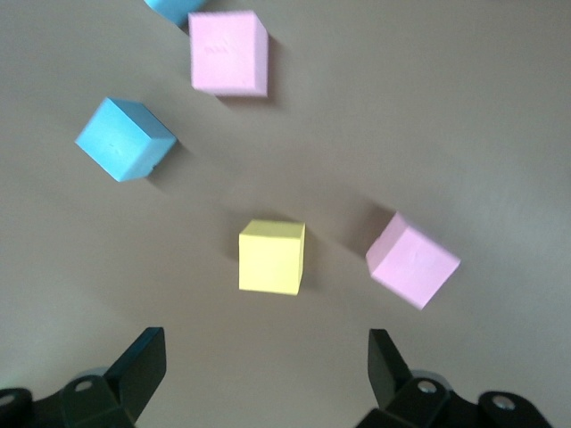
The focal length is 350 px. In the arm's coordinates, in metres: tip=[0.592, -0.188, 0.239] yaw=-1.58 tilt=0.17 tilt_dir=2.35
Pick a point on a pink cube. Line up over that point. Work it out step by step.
Pink cube: at (228, 40)
Spot straight below the gripper: (300, 239)
Gap right in the image ≈ -0.063 m
Gap up in the image ≈ 0.187 m
Image right, in the arm's axes = (cos(yaw), sin(yaw)) = (cos(-1.58), sin(-1.58)) = (-0.009, -1.000)
Image up, in the arm's axes = (-sin(yaw), cos(yaw)) = (1.000, -0.009)
Move = gap right * image right + gap up * image up = -0.063 * (-0.009, -1.000) + 0.187 * (1.000, -0.009) = (0.188, 0.061) m
Target = tip + move = (0.592, -0.188) + (0.188, 0.061) = (0.780, -0.127) m
Distance to move = sqrt(0.188^2 + 0.061^2) = 0.198 m
Already lined up (within 0.02 m)? 0.198 >= 0.02, so no
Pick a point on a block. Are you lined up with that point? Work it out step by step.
Block: at (123, 137)
Spot straight below the gripper: (300, 239)
Gap right in the image ≈ -0.176 m
Gap up in the image ≈ 0.104 m
Image right, in the arm's axes = (cos(yaw), sin(yaw)) = (cos(-1.58), sin(-1.58)) = (-0.009, -1.000)
Image up, in the arm's axes = (-sin(yaw), cos(yaw)) = (1.000, -0.009)
Move = gap right * image right + gap up * image up = -0.176 * (-0.009, -1.000) + 0.104 * (1.000, -0.009) = (0.106, 0.175) m
Target = tip + move = (0.592, -0.188) + (0.106, 0.175) = (0.698, -0.013) m
Distance to move = sqrt(0.106^2 + 0.175^2) = 0.205 m
Lined up (within 0.02 m)? 0.205 >= 0.02, so no
